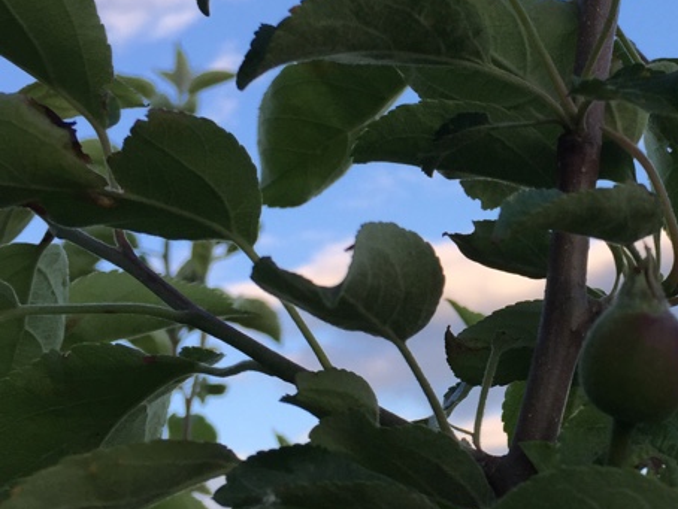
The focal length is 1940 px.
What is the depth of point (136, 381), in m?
0.524
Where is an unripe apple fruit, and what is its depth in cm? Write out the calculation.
Position in the image: (636, 356)
Endpoints: (632, 423), (642, 270)
Size in the image = √((642 - 632)² + (423 - 270)²) = 153 px
Actual size ≈ 3.4 cm
Distance from the camera = focal length · actual size / size in the image = 1940 · 3.4 / 153 = 43.1 cm
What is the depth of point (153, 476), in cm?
46.3
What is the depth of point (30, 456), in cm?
52.6
